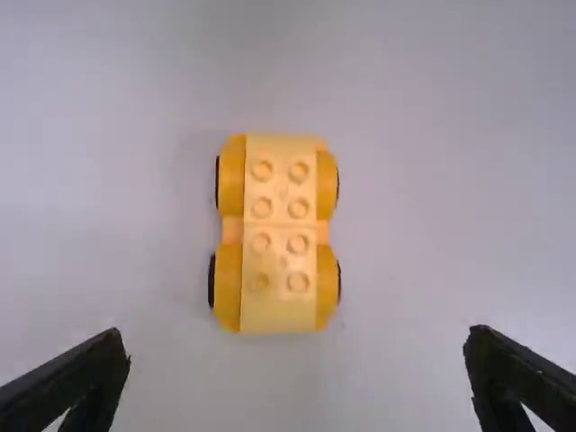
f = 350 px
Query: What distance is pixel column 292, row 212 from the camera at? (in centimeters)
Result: 15.4
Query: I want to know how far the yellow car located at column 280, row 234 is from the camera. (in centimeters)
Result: 15.2
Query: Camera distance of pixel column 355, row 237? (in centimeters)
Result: 19.8
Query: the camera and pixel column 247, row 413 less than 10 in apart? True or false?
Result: True
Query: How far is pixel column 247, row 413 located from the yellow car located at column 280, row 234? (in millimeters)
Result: 96
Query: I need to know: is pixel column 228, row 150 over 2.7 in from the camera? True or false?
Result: True
